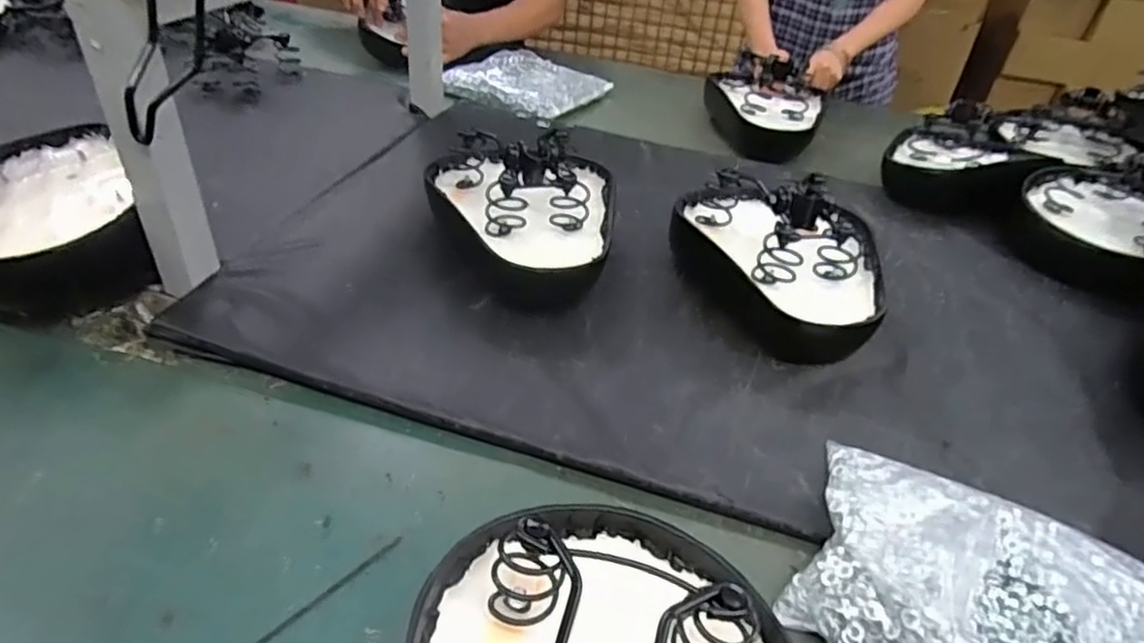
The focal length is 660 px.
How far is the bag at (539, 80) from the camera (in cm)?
123.6
